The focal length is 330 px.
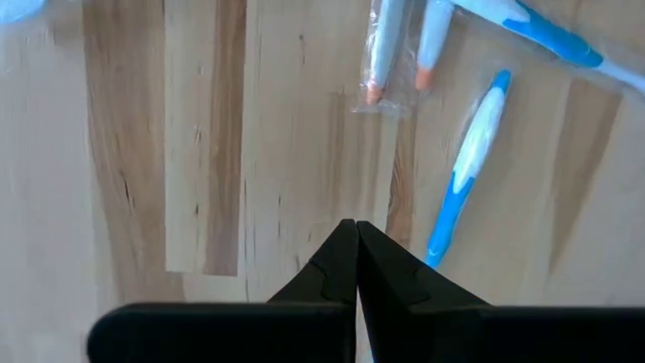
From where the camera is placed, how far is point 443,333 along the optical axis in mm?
43

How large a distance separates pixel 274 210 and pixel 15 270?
165mm

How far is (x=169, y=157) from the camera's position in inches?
7.42

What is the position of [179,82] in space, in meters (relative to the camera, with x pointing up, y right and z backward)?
(0.057, -0.081, -0.182)

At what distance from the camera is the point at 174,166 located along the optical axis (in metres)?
0.19

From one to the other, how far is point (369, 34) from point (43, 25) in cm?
17.6

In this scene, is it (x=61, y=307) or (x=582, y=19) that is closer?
(x=582, y=19)

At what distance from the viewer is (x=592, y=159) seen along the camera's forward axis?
0.629 ft

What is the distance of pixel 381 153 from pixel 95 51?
0.555ft

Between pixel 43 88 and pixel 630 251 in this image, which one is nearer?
pixel 43 88

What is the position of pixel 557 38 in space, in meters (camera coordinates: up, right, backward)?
(0.076, 0.122, -0.169)

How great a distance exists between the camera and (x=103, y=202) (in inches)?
7.58

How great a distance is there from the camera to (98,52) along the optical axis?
0.18m

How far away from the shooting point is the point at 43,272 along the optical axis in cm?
19.9

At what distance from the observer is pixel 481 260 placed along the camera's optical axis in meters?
0.20

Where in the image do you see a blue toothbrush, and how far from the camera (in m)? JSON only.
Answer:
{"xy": [464, 182], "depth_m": 0.185}

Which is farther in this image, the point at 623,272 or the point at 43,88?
the point at 623,272

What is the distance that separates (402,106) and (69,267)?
0.22 m
